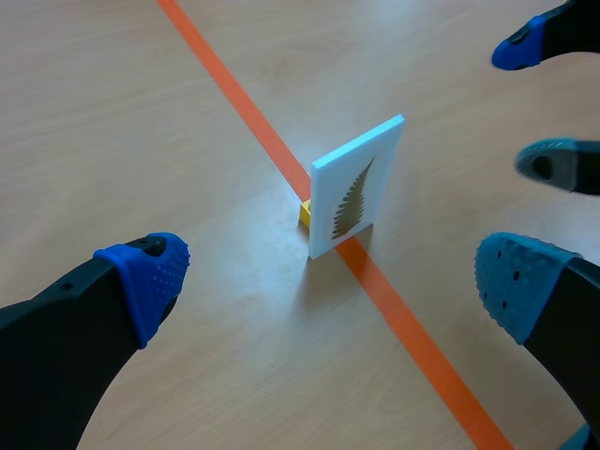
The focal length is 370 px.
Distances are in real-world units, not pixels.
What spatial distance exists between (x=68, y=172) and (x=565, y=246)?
405 mm

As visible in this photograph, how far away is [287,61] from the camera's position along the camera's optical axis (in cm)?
37.7

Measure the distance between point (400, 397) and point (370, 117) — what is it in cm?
24.2

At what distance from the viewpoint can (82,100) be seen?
13.19 inches

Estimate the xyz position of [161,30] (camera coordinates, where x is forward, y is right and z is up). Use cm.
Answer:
(38.9, -15.1, 21.5)

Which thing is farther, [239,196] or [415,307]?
[239,196]

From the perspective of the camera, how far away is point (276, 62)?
37.5 cm

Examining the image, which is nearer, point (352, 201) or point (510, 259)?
point (510, 259)

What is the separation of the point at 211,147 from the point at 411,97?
0.201 meters

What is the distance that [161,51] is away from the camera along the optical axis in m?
0.374

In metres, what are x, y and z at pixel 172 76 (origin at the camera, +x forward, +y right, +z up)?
(0.357, -0.127, 0.152)

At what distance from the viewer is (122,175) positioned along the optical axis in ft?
0.980

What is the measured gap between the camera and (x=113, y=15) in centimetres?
39.6

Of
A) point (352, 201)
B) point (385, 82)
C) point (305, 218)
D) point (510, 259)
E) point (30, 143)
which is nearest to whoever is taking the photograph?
point (510, 259)

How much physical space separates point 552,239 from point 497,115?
13.6 cm

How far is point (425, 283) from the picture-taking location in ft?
0.886

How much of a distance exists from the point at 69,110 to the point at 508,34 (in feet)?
1.551

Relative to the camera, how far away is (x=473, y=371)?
0.243 m

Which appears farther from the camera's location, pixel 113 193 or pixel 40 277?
pixel 113 193

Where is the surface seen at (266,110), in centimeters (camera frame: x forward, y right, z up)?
(34.3, -3.4, 11.4)

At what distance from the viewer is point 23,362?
0.061m

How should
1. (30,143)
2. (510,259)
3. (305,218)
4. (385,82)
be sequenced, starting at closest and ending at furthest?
(510,259)
(305,218)
(30,143)
(385,82)

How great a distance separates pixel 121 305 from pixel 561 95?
45.5cm
